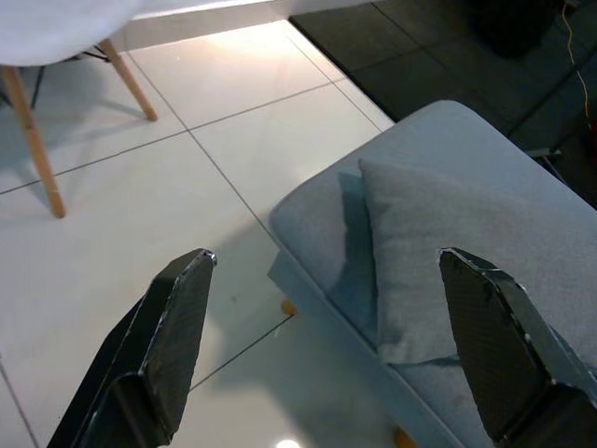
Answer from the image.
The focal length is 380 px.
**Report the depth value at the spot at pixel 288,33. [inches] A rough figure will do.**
55 in

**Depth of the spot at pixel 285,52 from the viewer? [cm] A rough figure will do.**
134 cm

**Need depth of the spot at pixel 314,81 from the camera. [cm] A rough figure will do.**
130 cm

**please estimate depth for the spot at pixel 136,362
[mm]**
67 mm

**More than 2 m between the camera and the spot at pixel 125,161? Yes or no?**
no

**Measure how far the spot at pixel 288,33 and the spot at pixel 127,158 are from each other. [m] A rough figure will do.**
0.80 m

